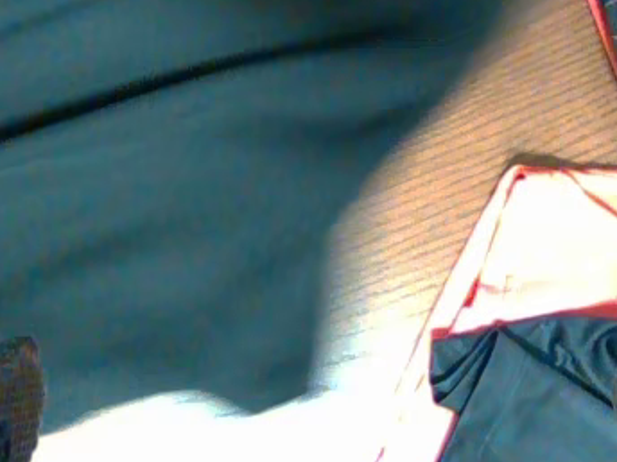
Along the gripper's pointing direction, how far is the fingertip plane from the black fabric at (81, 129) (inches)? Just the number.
8.1
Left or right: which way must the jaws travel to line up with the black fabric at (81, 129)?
left
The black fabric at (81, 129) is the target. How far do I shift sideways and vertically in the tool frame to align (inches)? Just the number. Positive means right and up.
[-5.0, -1.3]
